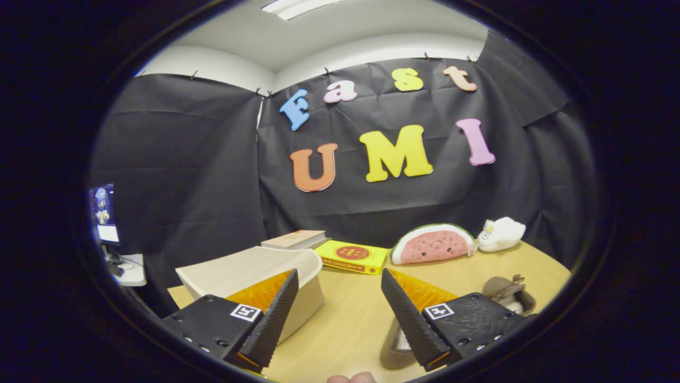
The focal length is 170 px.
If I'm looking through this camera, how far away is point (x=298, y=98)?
108.7cm
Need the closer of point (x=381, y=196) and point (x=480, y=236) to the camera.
point (x=480, y=236)
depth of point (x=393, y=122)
86.1cm
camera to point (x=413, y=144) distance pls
83.2cm
